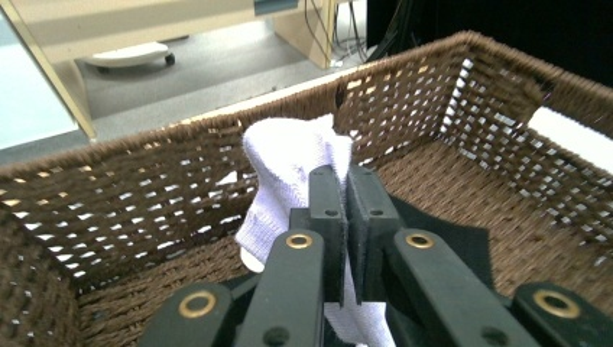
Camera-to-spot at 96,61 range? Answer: Approx. 156.6 cm
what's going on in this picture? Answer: a dark robot gripper is pinching a piece of white cloth inside a brown woven basket, with some black fabric lying below it.
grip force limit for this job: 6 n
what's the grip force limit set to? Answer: 6 n
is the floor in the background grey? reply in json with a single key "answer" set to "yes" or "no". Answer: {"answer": "yes"}
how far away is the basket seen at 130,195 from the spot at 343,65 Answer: Approx. 162.4 cm
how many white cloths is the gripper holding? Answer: it's holding one white cloth.
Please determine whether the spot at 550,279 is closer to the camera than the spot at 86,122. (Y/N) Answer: Y
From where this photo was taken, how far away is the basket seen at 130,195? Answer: Approx. 20.7 cm
